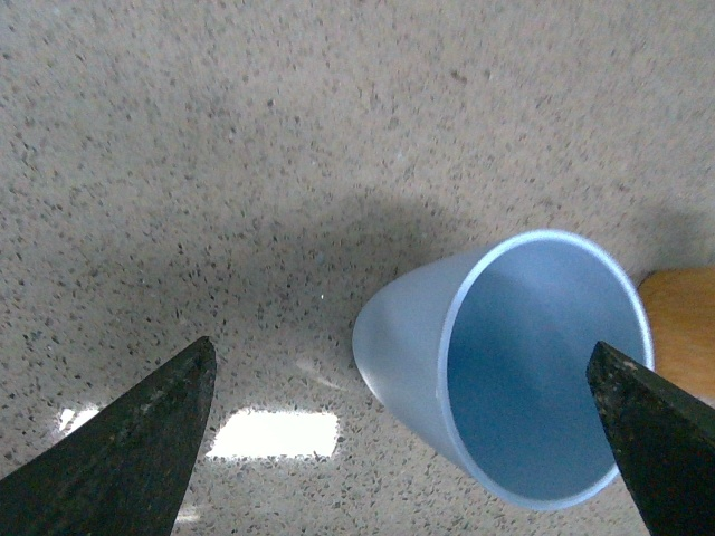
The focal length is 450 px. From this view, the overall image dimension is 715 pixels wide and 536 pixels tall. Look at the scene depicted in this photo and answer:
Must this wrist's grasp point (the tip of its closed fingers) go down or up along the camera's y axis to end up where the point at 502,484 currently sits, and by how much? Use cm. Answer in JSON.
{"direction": "down", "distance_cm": 3.6}

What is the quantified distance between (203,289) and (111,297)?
36 millimetres

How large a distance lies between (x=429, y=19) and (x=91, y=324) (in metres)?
0.227

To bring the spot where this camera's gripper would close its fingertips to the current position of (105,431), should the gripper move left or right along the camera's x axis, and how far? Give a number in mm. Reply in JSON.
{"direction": "left", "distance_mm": 50}

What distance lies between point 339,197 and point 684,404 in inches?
6.52

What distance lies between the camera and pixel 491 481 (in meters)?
0.109

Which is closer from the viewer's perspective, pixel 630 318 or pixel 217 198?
pixel 630 318

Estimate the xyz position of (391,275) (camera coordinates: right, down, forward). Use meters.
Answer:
(0.017, 0.000, 0.224)

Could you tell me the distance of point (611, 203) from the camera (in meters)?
0.283

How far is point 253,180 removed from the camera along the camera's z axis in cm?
20.3

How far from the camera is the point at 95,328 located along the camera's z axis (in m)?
0.176

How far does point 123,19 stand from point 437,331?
189 millimetres

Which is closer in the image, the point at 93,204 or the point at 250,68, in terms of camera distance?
the point at 93,204

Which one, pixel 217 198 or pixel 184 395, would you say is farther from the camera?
pixel 217 198

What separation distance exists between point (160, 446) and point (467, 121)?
22.6cm

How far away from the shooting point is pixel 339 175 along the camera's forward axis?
218 millimetres

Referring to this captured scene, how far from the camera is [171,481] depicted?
0.274ft

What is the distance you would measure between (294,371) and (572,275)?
0.123 m

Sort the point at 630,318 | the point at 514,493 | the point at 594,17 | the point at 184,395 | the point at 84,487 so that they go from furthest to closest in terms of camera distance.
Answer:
the point at 594,17, the point at 630,318, the point at 514,493, the point at 184,395, the point at 84,487

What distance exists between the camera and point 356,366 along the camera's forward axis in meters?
0.214

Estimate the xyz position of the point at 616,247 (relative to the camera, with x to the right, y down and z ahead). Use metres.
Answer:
(0.165, -0.017, 0.282)

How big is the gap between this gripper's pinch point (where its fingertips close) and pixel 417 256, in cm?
13.2

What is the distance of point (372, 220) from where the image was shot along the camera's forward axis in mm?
222

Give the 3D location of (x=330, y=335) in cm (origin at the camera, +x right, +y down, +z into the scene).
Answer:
(-1.3, 2.9, 21.1)

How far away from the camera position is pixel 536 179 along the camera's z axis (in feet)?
0.859

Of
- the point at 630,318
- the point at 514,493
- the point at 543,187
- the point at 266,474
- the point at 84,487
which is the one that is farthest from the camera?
the point at 543,187

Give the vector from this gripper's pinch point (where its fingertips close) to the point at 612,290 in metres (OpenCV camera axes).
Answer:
(0.068, -0.013, 0.034)
